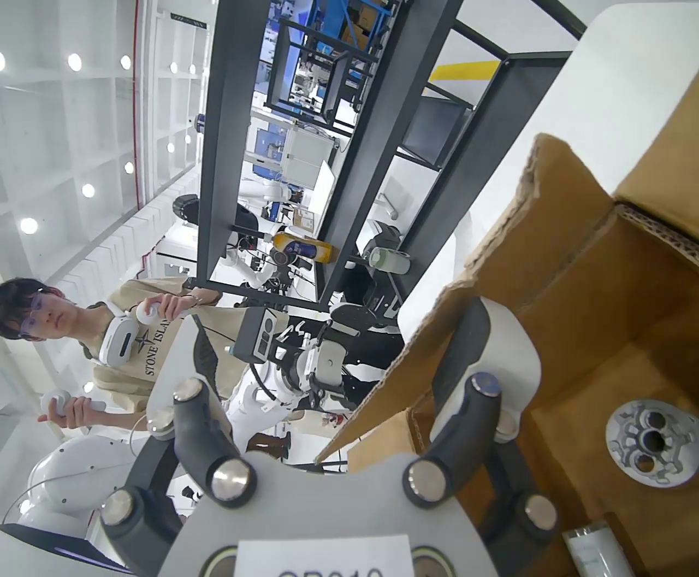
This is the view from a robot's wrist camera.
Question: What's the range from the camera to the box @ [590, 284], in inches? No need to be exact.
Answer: Roughly 6 inches.

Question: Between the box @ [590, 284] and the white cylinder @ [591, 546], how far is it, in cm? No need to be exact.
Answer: Roughly 22 centimetres.

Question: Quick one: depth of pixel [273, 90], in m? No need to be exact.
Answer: Roughly 1.11 metres.

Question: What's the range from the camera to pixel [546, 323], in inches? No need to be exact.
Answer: Roughly 7 inches.

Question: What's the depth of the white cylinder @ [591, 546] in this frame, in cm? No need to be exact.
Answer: Roughly 18 centimetres.

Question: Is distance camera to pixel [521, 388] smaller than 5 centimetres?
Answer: No.

